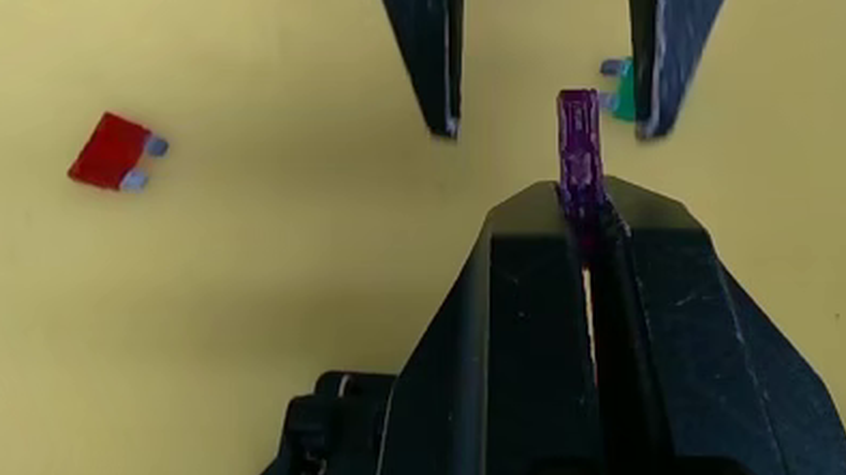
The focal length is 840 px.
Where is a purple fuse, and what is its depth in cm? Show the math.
Pixel: (574, 136)
Opposite edges: (577, 88), (585, 251)
Span in the image = sqrt((585 - 577)**2 + (251 - 88)**2) = 163 px
True span ~ 1.6 cm
Depth = focal length * true span / span in the image = 840 * 1.6 / 163 = 8.2 cm
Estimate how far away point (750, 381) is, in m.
0.063
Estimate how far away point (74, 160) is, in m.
0.214
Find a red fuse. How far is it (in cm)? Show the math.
Pixel: (119, 151)
Opposite edges: (101, 188), (140, 124)
Span in the image = sqrt((140 - 101)**2 + (188 - 124)**2) = 75 px
True span ~ 1.9 cm
Depth = focal length * true span / span in the image = 840 * 1.9 / 75 = 21.3 cm
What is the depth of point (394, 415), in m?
0.066
